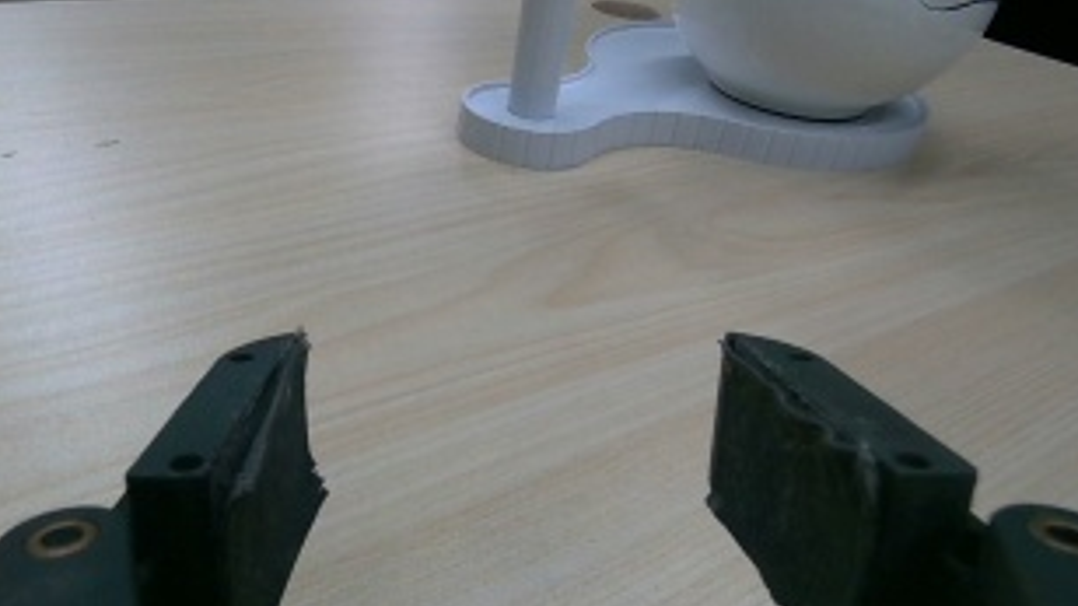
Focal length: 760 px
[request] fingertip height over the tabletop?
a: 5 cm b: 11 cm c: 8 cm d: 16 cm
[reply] a
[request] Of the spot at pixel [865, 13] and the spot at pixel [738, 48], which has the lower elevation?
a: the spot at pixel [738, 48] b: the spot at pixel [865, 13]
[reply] a
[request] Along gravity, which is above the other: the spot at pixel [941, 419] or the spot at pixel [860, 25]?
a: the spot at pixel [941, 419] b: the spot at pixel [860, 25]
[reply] b
